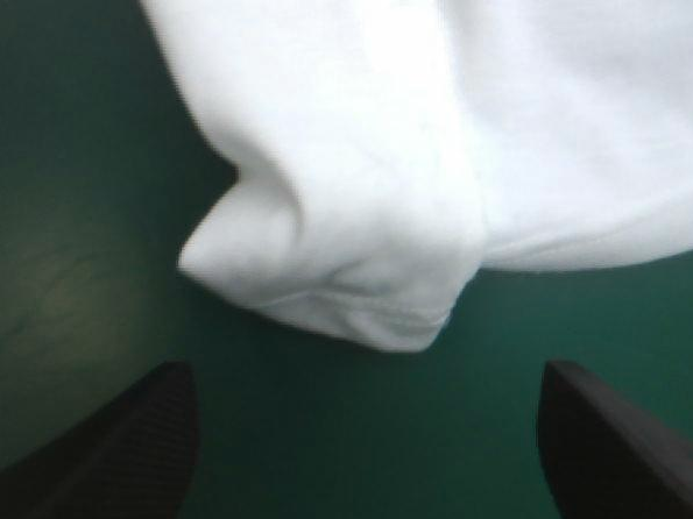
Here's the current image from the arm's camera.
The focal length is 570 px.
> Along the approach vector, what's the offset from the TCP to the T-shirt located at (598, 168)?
6.0 centimetres
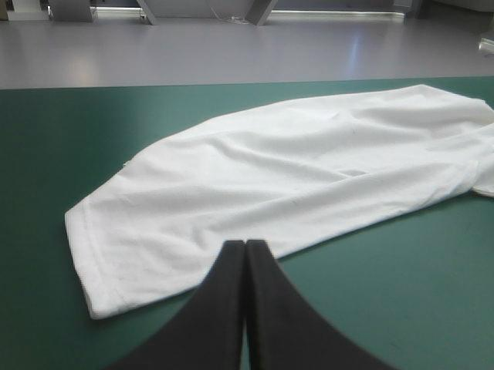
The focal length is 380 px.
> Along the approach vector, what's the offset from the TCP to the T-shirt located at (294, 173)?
28.6 centimetres
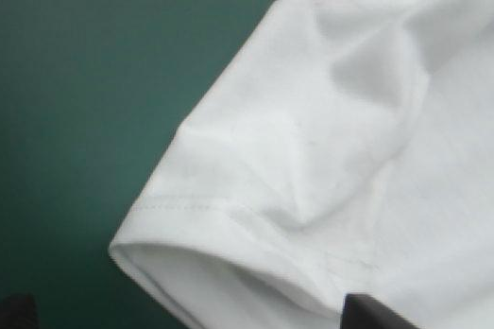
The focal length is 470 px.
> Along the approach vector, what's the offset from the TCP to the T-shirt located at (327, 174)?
7.0 centimetres
